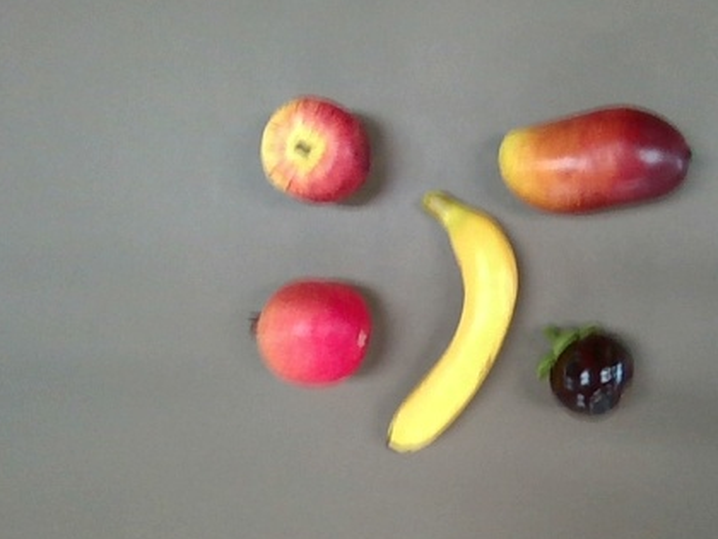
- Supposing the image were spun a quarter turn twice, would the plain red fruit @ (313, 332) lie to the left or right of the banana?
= right
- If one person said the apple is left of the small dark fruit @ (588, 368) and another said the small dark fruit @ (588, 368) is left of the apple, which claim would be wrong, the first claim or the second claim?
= the second claim
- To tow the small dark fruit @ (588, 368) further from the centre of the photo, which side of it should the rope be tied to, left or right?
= right
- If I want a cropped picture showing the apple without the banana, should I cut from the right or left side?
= right
